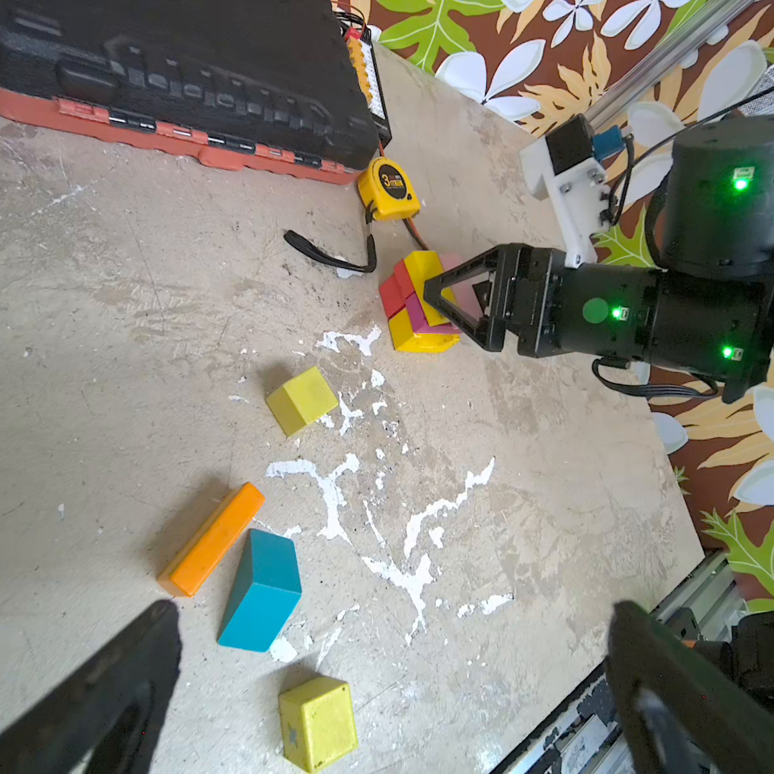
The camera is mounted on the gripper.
For the orange bar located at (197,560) to reach the yellow cube located at (317,705), which vertical direction in the image does it need to move?
Answer:
down
To bring the orange bar to the yellow cube located at (317,705), is the motion to the right or to the left in the image?
Answer:
right
Left or right: in which direction does the teal block located at (265,595) need to move to be horizontally centred, with the camera kept still?
Answer:
right
